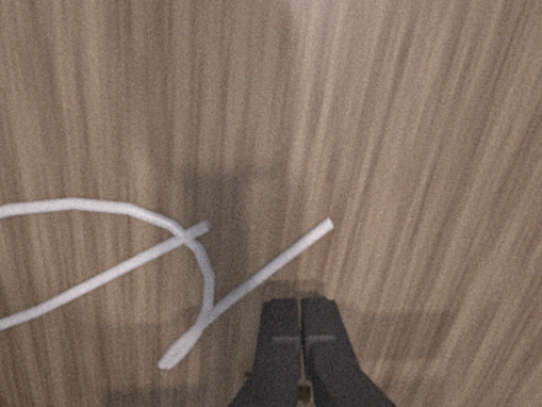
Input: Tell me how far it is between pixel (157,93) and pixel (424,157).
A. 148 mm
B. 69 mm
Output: B. 69 mm
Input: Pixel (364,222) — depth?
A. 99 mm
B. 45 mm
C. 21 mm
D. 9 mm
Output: A. 99 mm
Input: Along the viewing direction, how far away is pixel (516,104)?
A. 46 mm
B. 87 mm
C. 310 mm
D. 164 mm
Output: B. 87 mm
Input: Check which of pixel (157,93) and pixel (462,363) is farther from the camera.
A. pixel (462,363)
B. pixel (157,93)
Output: A. pixel (462,363)
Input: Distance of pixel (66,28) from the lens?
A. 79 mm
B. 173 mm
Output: A. 79 mm
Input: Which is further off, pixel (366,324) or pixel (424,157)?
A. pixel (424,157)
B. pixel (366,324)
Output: B. pixel (366,324)
